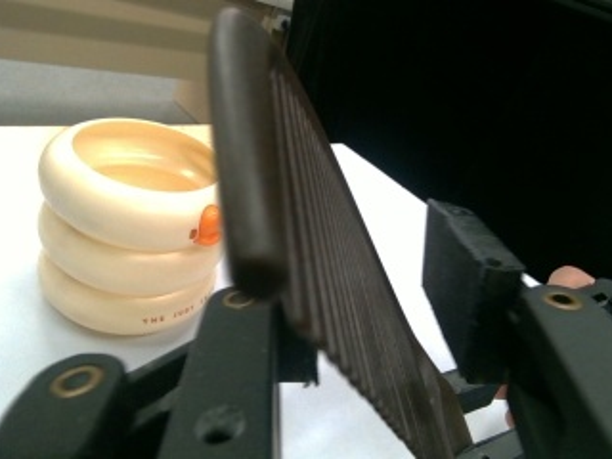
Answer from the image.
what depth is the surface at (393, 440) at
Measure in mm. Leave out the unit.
252

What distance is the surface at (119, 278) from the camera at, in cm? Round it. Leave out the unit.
22

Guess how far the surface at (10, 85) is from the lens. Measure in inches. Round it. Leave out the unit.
73

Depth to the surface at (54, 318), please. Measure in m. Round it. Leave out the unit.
0.25

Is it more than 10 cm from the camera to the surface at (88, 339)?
Yes

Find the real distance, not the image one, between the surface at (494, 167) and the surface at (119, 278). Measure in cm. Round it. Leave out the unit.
115

